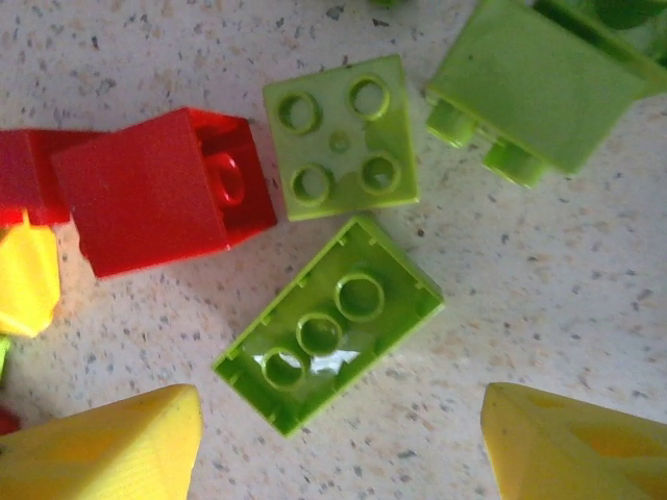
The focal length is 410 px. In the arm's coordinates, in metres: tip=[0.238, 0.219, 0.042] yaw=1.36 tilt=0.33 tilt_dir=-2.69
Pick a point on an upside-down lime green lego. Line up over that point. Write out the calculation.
Upside-down lime green lego: pixel (331, 323)
Spot straight below the gripper: (354, 368)
Error right in the image: about -0.006 m
Error up in the image: about 0.011 m
Image right, in the arm's axes = (cos(yaw), sin(yaw)) = (cos(1.36), sin(1.36)) = (0.209, 0.978)
Image up, in the arm's axes = (-sin(yaw), cos(yaw)) = (-0.978, 0.209)
Move = error right * image right + error up * image up = -0.006 * (0.209, 0.978) + 0.011 * (-0.978, 0.209) = (-0.012, -0.004) m
New position = tip + move = (0.238, 0.219) + (-0.012, -0.004) = (0.226, 0.215) m
Distance to move = sqrt((-0.012)^2 + (-0.004)^2) = 0.013 m
Lined up before moving (within 0.02 m)? 0.013 < 0.02, so yes
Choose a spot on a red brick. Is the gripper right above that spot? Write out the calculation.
Red brick: pixel (157, 193)
Spot straight below the gripper: (354, 368)
Error right in the image: about -0.041 m
Error up in the image: about 0.048 m
Image right, in the arm's axes = (cos(yaw), sin(yaw)) = (cos(1.36), sin(1.36)) = (0.209, 0.978)
Image up, in the arm's axes = (-sin(yaw), cos(yaw)) = (-0.978, 0.209)
Move = error right * image right + error up * image up = -0.041 * (0.209, 0.978) + 0.048 * (-0.978, 0.209) = (-0.056, -0.030) m
New position = tip + move = (0.238, 0.219) + (-0.056, -0.030) = (0.182, 0.189) m
Distance to move = sqrt((-0.056)^2 + (-0.030)^2) = 0.064 m
Lined up (within 0.02 m)? 0.064 >= 0.02, so no
